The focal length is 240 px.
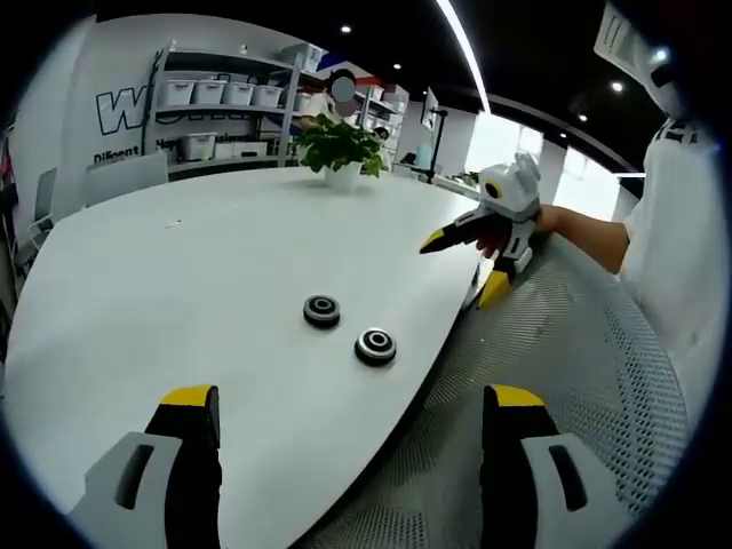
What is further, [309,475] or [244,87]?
[244,87]

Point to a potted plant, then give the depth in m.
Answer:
[340, 148], 0.808 m

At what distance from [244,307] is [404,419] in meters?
0.220

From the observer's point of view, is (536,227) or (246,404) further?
(536,227)

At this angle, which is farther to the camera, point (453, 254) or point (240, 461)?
point (453, 254)

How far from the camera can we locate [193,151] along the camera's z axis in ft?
5.176

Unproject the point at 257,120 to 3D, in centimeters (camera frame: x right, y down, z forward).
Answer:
(-123.3, -188.0, 224.5)

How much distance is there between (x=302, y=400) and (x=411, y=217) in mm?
674

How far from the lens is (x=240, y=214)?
0.526 m

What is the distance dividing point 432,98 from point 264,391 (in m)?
2.425

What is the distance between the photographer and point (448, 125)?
4.661 meters

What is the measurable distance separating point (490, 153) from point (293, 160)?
4433 millimetres

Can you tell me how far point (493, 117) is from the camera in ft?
13.241

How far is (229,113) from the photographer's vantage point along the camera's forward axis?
1.832 meters

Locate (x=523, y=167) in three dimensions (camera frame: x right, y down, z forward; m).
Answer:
(0.190, -0.130, 0.215)

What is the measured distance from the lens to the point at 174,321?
8.53 inches

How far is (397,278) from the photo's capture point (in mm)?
401

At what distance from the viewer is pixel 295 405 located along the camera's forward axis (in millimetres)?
182
